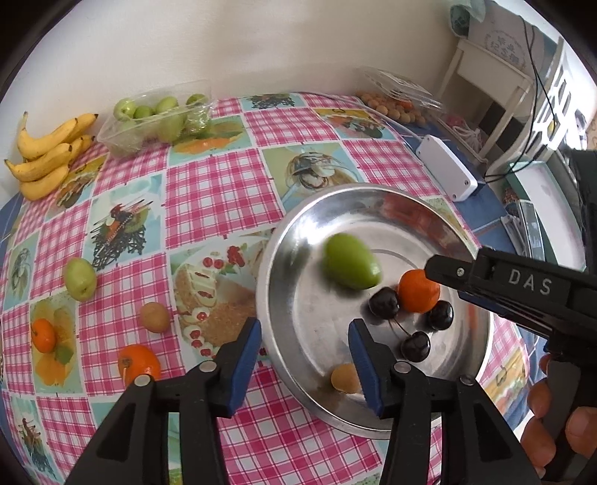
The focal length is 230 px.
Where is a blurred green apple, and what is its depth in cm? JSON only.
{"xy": [352, 266], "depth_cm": 17.7}
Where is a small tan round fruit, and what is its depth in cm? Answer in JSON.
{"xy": [154, 317], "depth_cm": 14.6}
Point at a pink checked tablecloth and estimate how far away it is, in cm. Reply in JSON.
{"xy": [209, 187], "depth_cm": 23.3}
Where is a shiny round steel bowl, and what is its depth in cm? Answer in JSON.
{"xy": [377, 196], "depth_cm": 22.4}
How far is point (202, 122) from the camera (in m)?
0.25
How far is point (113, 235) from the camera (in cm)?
19.0
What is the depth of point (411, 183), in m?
0.29
